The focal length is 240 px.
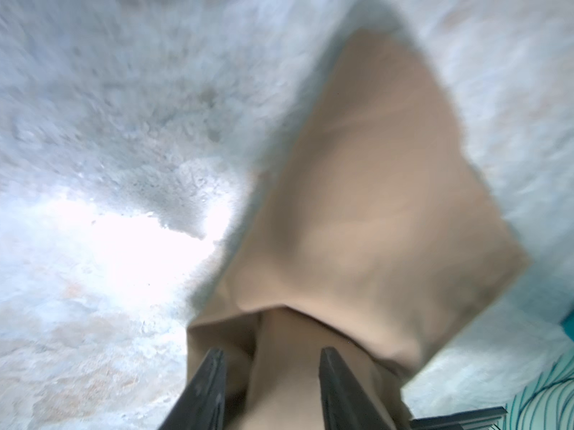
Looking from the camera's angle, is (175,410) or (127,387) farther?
(127,387)

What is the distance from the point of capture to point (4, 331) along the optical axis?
100 mm

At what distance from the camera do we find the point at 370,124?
0.117m

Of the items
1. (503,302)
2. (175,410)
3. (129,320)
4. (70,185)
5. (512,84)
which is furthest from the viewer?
(503,302)

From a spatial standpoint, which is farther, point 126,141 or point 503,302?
point 503,302

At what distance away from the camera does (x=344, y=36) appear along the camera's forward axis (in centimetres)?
9.7

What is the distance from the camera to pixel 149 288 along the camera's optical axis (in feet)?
0.380

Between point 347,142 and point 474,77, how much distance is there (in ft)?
0.247

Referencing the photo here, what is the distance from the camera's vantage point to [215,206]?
0.358 ft

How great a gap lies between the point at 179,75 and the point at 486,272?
0.877 ft

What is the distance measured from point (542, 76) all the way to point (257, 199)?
174mm

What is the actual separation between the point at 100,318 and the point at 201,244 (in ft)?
0.201

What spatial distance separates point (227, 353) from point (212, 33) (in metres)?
0.140

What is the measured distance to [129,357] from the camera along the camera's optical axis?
131 millimetres

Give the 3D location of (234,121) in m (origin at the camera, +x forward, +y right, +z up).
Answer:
(0.096, -0.022, 0.035)

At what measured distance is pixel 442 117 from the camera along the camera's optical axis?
0.431 ft

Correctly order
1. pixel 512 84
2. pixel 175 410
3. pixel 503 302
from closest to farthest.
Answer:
pixel 175 410
pixel 512 84
pixel 503 302

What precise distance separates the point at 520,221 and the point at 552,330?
12.86 inches

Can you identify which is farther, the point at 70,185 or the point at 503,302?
the point at 503,302

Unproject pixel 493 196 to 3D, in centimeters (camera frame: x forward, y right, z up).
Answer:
(18.1, 14.6, 1.2)

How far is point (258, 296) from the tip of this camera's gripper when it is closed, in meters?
0.039

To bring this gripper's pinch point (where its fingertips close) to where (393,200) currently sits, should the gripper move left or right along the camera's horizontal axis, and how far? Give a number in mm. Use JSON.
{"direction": "right", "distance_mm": 65}

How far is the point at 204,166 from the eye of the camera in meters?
0.100

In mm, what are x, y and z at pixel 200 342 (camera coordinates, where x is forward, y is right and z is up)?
(132, -49, -67)

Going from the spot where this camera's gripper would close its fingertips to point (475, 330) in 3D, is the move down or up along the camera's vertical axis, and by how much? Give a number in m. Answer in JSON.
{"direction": "down", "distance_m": 0.073}

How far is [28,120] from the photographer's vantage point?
2.88 inches

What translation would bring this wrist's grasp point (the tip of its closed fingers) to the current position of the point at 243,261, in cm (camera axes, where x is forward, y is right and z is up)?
(3.1, -1.8, 2.9)
